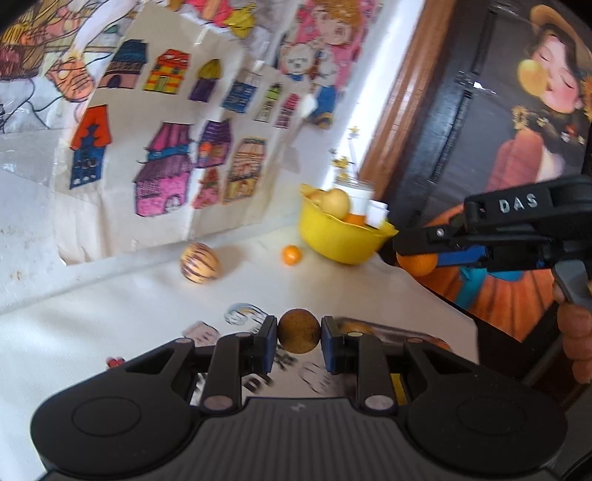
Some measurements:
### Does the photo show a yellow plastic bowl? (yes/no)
yes

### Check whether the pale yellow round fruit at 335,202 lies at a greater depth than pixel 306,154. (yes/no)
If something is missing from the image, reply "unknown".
no

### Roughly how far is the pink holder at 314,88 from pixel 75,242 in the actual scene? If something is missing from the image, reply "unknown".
unknown

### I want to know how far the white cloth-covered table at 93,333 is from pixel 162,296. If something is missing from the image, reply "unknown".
approx. 10.1 centimeters

